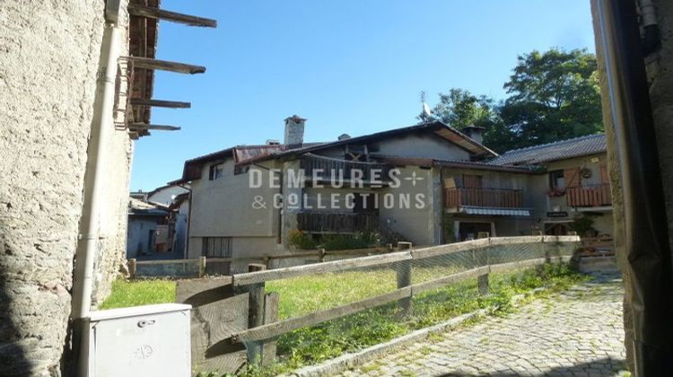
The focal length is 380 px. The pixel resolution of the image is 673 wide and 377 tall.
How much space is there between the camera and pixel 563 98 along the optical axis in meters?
31.5

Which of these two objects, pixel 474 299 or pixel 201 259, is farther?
pixel 201 259

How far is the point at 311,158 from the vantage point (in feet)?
59.8

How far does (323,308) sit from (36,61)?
11.6ft

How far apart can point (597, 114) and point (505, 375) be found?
106 ft

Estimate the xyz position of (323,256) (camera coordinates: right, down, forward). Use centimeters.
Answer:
(-43, 225, 1259)

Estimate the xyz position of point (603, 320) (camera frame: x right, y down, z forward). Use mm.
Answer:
(3403, 1687, 4836)

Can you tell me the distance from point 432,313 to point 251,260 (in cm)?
1263

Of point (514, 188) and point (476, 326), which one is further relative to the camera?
point (514, 188)

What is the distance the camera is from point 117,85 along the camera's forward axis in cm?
612

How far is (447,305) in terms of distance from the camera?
548 centimetres

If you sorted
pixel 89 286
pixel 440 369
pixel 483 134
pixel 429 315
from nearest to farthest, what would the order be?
1. pixel 89 286
2. pixel 440 369
3. pixel 429 315
4. pixel 483 134

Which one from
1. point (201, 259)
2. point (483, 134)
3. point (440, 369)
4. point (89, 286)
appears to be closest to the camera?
point (89, 286)

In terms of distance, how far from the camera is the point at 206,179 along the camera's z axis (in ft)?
73.6

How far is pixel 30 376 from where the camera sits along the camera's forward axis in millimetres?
2129

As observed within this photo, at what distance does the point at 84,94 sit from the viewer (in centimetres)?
262

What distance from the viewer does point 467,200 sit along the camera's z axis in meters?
17.9

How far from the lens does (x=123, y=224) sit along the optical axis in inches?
448

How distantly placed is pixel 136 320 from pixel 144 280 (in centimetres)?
1019

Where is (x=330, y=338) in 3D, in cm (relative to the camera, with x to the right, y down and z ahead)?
(-6, 165, 416)

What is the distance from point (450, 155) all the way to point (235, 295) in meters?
21.2

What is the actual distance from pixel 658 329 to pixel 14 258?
317 cm

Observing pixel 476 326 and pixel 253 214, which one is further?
pixel 253 214
